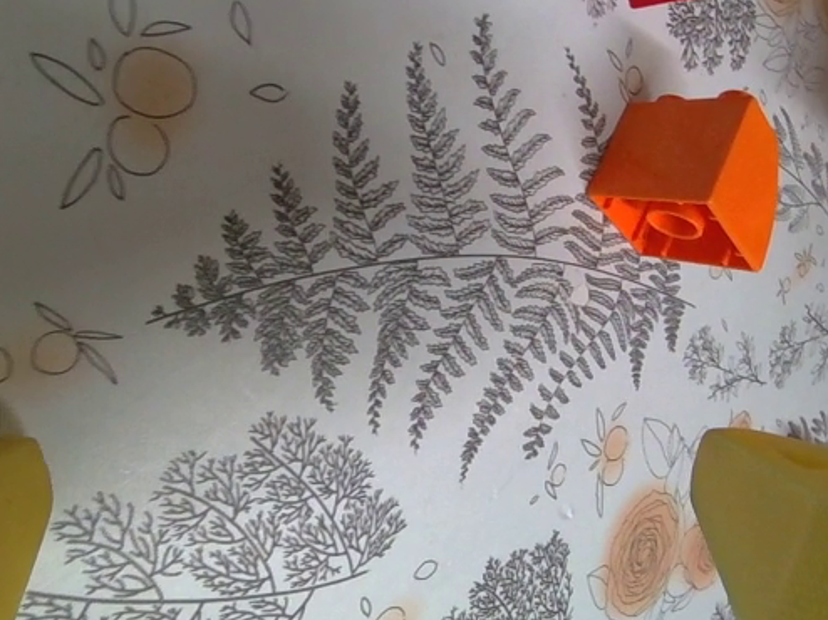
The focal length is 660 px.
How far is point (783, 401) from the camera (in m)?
0.243
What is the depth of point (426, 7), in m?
0.130
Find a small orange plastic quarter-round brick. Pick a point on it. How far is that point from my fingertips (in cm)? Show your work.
Where the fingertips would meet: pixel (370, 462), depth ~ 9.4 cm
Small orange plastic quarter-round brick: pixel (684, 180), depth ~ 14.5 cm
Ahead = object depth - fingertip depth = 14.5 - 9.4 = 5.1 cm
Right of the fingertips ~ 7.1 cm
Down from the fingertips ~ -4.4 cm
Straight-line distance = sqrt(ahead**2 + right**2 + down**2) = sqrt(5.1**2 + 7.1**2 + (-4.4)**2) = 9.8 cm
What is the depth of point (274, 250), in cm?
11.6
